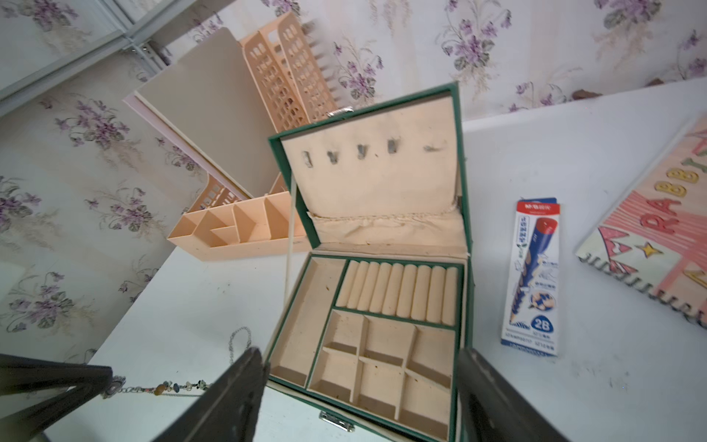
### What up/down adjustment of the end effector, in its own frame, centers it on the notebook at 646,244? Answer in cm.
Shift 5.3 cm down.

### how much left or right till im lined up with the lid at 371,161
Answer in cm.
Estimate: 1.7 cm right.

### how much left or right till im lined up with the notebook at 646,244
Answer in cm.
Estimate: 31.0 cm right.

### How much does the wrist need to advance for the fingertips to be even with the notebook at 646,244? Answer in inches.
About 6.5 in along the axis.

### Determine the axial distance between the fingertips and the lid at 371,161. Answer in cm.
Approx. 23.1 cm.

